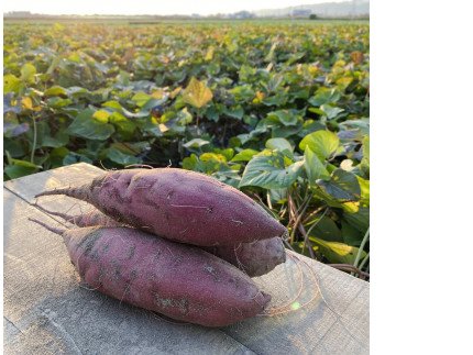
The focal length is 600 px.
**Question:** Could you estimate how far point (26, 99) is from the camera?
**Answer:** 1.130 m

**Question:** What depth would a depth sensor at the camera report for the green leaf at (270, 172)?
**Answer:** 0.792 m

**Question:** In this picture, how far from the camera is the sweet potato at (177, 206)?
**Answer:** 0.539 m

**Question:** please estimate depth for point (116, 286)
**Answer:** 0.562 m

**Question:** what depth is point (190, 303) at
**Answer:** 0.537 m

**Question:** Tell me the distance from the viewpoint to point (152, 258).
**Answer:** 0.556 m

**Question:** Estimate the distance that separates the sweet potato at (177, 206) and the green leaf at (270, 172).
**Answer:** 0.281 m

